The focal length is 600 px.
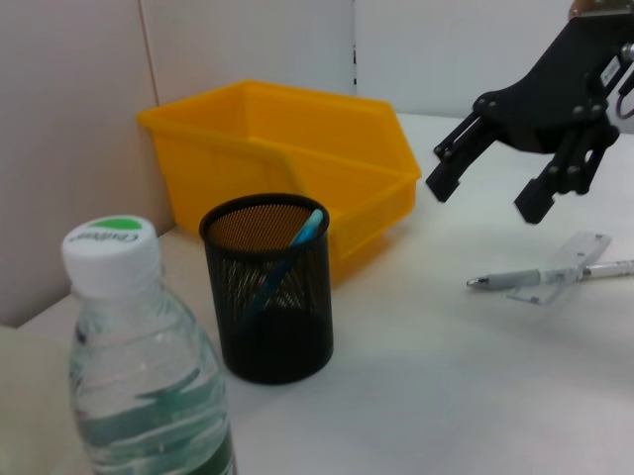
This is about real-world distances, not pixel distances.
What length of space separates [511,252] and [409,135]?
325 mm

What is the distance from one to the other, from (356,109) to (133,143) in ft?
0.68

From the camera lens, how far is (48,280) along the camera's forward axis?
1.656 feet

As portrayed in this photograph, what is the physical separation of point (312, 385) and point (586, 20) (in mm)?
278

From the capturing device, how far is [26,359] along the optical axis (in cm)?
36.7

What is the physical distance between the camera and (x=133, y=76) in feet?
1.77

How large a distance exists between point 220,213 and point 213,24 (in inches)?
11.56

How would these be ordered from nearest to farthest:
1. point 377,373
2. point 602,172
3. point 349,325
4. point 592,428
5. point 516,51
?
point 592,428
point 377,373
point 349,325
point 602,172
point 516,51

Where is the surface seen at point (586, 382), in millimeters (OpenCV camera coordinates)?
(175, 90, 384)

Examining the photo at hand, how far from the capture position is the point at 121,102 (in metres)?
0.53

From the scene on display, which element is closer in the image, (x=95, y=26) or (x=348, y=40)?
(x=95, y=26)

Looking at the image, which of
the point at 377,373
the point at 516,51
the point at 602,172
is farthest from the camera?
the point at 516,51

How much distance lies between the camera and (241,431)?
36.6 centimetres

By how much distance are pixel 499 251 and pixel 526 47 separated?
15.17 inches

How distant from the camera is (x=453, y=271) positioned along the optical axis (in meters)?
0.51

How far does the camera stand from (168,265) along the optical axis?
0.55m

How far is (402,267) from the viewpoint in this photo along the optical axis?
0.52 metres

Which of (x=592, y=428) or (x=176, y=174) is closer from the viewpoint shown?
(x=592, y=428)

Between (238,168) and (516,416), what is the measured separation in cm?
27.7

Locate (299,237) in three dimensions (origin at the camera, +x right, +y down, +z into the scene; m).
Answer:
(-0.006, -0.001, 0.364)

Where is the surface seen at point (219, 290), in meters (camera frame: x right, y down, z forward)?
(-0.057, 0.032, 0.379)

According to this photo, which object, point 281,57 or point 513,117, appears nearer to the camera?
point 513,117

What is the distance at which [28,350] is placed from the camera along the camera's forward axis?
0.37m
